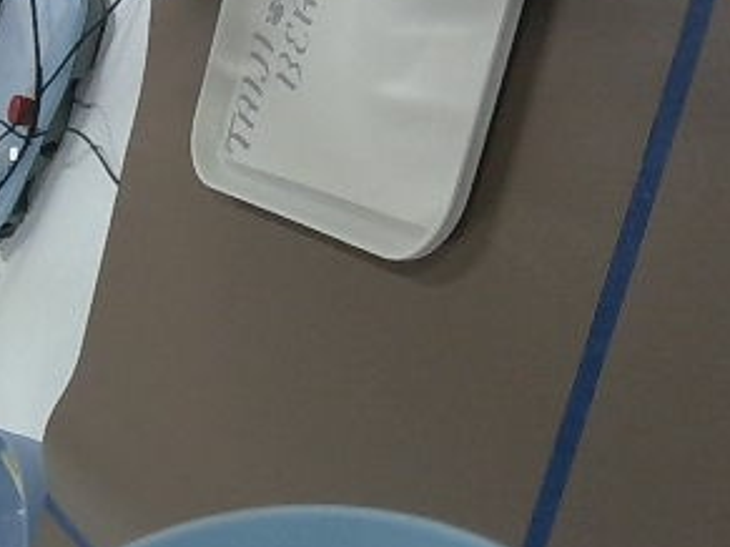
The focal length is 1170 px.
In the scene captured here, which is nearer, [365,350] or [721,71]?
[721,71]

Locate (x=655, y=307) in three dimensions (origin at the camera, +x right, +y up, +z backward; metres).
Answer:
(0.094, -0.011, -0.395)

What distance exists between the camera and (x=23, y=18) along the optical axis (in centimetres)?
110.6

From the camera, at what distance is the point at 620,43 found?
0.421 m

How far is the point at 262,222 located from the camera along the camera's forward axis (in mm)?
588

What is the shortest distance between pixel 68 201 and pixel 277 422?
21.66 inches

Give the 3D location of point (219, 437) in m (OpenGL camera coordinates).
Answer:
(-0.075, -0.085, -0.594)

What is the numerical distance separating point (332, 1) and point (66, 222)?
0.546 metres

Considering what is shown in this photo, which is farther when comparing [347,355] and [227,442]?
[227,442]

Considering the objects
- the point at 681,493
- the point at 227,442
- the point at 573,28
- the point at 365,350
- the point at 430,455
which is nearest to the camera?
the point at 681,493

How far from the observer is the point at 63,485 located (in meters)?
0.728

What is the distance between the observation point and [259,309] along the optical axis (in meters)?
0.580

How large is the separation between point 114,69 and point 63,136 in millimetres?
105

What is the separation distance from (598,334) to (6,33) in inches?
34.92

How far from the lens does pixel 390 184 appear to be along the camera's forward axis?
0.509 metres

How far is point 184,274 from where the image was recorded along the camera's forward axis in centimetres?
64.4

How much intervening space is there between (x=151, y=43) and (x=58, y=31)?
14.59 inches

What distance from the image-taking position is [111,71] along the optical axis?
1000 millimetres

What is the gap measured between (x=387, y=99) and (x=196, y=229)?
0.169 m

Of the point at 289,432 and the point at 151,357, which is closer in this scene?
the point at 289,432

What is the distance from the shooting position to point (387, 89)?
0.518m

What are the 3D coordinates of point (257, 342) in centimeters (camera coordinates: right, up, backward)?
(-5.4, -3.4, -57.8)

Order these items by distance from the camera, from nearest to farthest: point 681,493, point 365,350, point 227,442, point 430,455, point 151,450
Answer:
point 681,493, point 430,455, point 365,350, point 227,442, point 151,450
